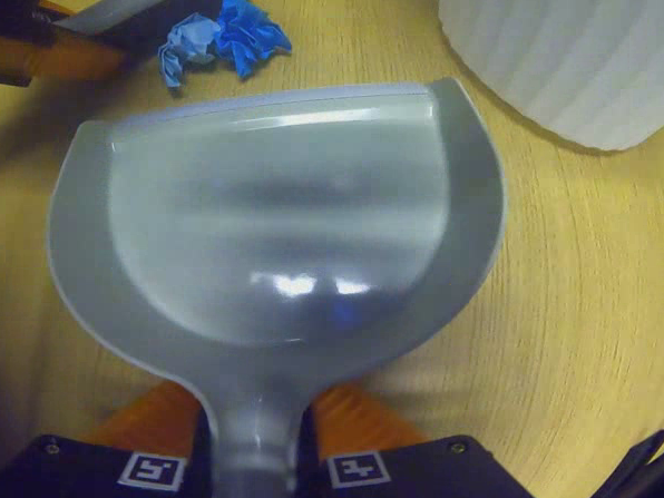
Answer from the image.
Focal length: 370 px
> Given pixel column 192, row 130 and pixel column 117, row 466, return the one closer to the camera.
Between pixel column 192, row 130 and pixel column 117, row 466, the lens is nearest to pixel column 117, row 466.
> Given pixel column 295, row 52 and pixel column 305, row 264, return the one closer to the camera.
Between pixel column 295, row 52 and pixel column 305, row 264, the lens is nearest to pixel column 305, row 264.
> Given pixel column 150, row 93 and pixel column 21, row 275, return the one closer to the camera.
Between pixel column 150, row 93 and pixel column 21, row 275, the lens is nearest to pixel column 21, row 275.
> distance camera pixel column 322, row 72
(in inches)
Seen from the camera, pixel column 322, row 72 lies at a depth of 8.1 inches.
> Between pixel column 150, row 93 and pixel column 295, row 52, what's the distance, in inches?
Pixel column 150, row 93 and pixel column 295, row 52 are 4.0 inches apart.
> Pixel column 117, row 466 is how far from pixel column 322, row 72, in inches?
The segment joining pixel column 322, row 72 and pixel column 117, row 466 has a length of 9.3 inches.
